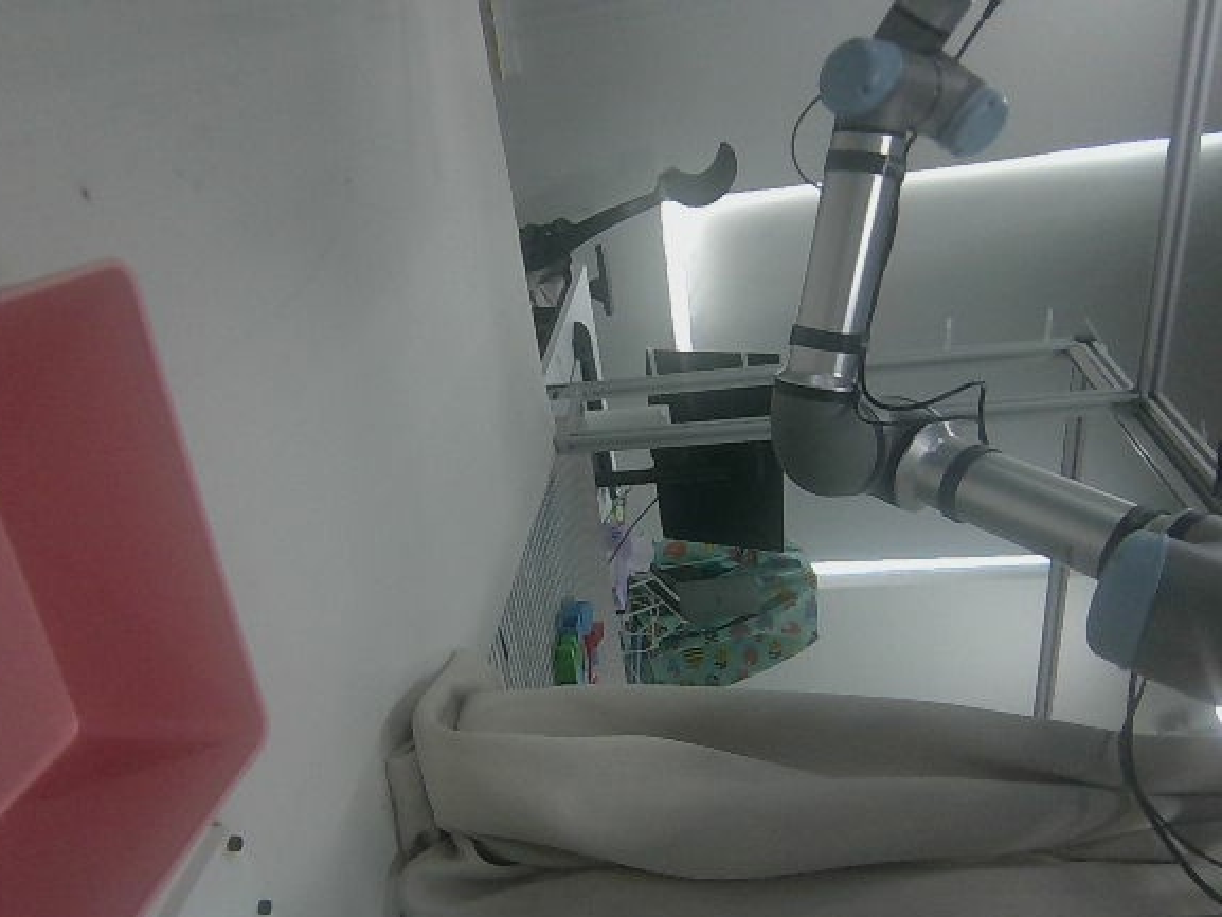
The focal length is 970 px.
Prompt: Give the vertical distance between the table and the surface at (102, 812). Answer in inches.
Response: ~2.0 in.

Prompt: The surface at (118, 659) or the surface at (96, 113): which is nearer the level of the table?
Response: The surface at (96, 113).

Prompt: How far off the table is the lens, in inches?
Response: ~13.6 in.

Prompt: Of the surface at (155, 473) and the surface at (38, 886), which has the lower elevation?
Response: The surface at (38, 886).

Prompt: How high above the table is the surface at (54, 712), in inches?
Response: ~0.0 in.

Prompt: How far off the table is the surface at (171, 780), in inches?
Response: ~2.8 in.

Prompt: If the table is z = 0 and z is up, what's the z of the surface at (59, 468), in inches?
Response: ~1.7 in.

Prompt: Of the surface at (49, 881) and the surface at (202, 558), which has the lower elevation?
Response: The surface at (49, 881).

